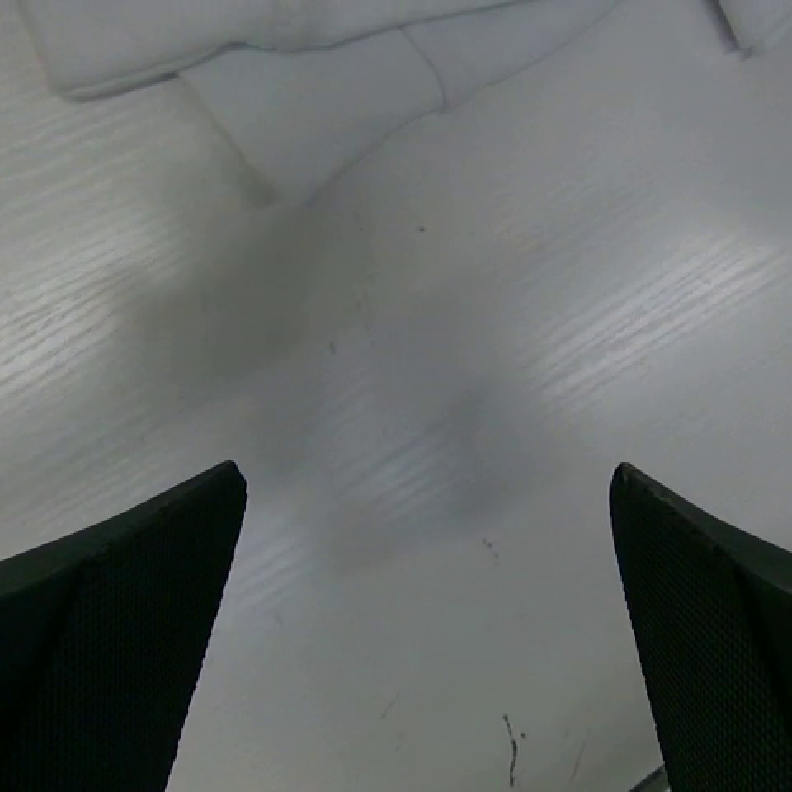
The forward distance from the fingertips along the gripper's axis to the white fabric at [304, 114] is 11.4 centimetres.
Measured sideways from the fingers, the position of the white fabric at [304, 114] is 4.0 centimetres to the left.
